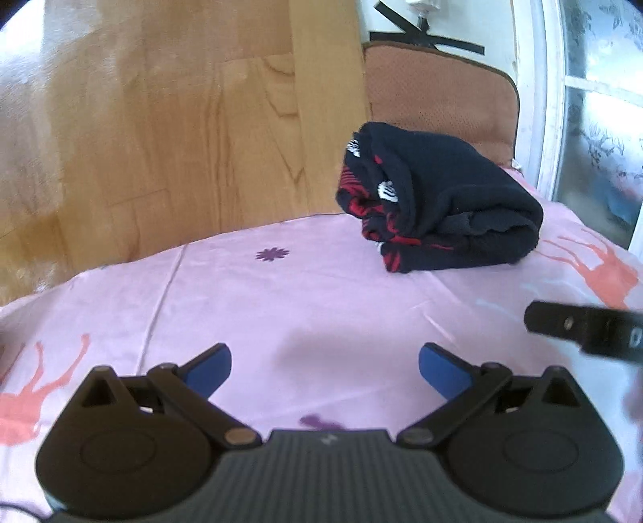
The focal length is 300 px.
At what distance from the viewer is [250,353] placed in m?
0.18

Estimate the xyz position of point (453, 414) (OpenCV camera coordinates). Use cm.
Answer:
(3.1, 3.5, 6.4)

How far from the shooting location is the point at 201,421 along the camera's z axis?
62 millimetres

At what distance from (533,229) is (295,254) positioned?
23.5cm

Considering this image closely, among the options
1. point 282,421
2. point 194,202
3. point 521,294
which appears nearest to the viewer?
point 282,421

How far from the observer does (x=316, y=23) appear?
27.0cm

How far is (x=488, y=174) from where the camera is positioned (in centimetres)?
25.3

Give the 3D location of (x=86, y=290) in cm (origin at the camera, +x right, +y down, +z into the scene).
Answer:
(-28.8, 1.9, 26.5)

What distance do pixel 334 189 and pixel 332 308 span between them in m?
0.21

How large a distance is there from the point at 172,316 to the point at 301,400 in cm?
13.9

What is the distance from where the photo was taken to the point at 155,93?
256mm

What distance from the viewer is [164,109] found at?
271mm

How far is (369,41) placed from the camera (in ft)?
0.99

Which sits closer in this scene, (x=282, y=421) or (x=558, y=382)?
(x=558, y=382)

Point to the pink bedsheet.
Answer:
(281,306)

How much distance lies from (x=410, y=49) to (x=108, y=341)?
0.49m

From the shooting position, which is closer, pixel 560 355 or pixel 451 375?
pixel 451 375

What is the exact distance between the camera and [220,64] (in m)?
0.27
